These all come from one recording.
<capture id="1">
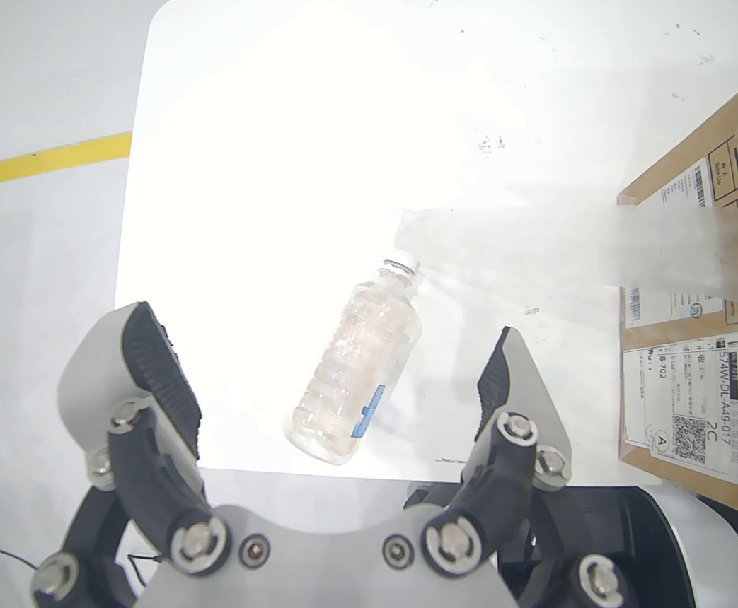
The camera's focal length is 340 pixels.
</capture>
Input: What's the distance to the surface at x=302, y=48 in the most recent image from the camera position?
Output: About 0.382 metres
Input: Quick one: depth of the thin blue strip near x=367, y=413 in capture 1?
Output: About 0.264 metres
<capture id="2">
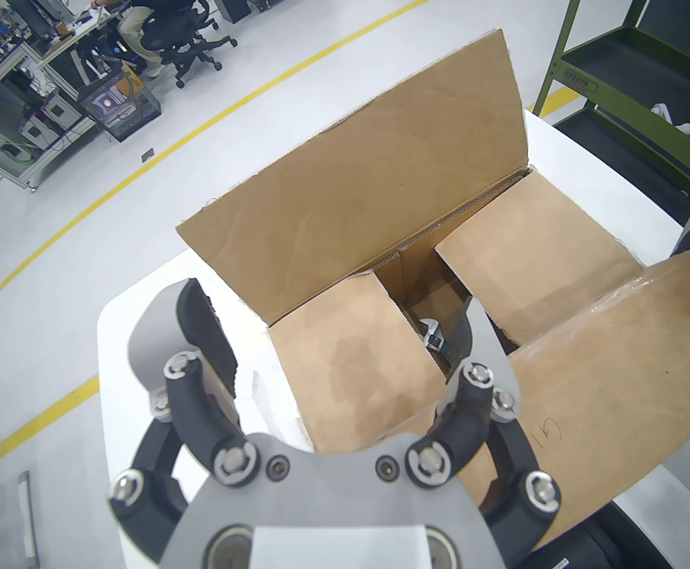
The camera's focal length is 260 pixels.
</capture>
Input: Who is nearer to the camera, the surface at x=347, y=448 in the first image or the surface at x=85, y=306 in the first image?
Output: The surface at x=347, y=448 in the first image
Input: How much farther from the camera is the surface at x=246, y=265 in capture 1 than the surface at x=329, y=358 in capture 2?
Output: 0.116 metres
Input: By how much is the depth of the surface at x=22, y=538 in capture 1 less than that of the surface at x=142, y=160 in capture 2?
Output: 1.040 metres
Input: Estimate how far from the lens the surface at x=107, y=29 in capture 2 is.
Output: About 2.050 metres
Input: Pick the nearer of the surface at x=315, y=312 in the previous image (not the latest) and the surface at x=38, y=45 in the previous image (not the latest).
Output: The surface at x=315, y=312 in the previous image (not the latest)
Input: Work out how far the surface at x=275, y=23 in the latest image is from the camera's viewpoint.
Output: About 2.271 metres
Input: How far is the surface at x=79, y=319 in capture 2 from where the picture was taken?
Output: About 1.452 metres
